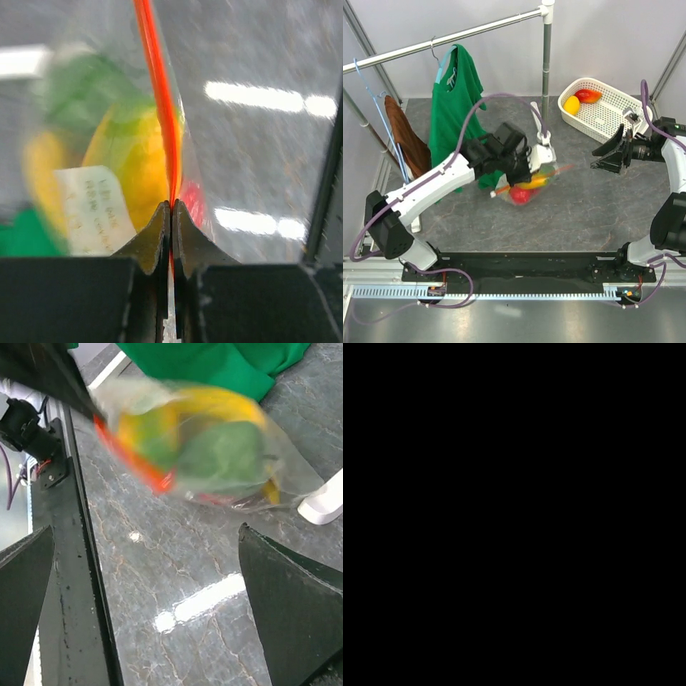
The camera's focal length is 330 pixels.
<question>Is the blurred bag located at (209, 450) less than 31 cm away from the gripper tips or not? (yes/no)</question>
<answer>Yes.</answer>
